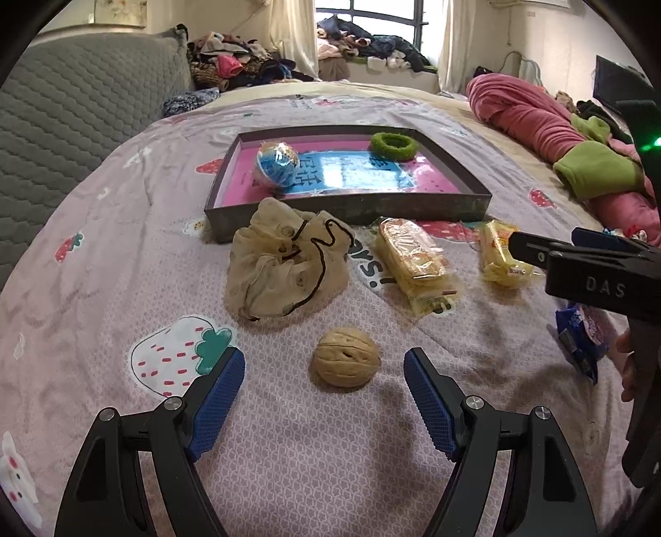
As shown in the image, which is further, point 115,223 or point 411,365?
point 115,223

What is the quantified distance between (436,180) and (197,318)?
317 mm

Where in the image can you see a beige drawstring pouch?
[285, 269]

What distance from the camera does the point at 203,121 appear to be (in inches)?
19.78

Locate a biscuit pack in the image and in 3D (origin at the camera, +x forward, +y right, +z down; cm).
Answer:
(413,258), at (16.5, 5.9, -1.6)

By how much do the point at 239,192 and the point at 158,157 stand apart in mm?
288

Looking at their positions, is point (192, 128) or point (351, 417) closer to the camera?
point (351, 417)

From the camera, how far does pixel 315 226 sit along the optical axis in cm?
16.3

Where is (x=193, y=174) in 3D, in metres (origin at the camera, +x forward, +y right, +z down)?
(0.312, -0.195, -0.159)

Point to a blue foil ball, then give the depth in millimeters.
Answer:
[278,163], 237 millimeters

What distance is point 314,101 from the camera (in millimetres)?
588

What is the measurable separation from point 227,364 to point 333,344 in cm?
5.4

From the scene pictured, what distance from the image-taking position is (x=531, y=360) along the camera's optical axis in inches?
4.98

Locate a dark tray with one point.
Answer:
(351,209)

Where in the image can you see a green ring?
(391,147)

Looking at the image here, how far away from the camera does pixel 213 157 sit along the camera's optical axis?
0.348 metres

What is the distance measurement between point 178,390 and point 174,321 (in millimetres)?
51

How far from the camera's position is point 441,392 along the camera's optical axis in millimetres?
80

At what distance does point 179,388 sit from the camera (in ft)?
0.404

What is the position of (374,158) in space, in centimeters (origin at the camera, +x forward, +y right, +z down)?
(33.4, 6.9, -18.0)

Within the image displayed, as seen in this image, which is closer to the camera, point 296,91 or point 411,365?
point 411,365

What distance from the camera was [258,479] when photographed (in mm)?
93

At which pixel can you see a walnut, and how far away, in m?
(346,362), 0.123 m
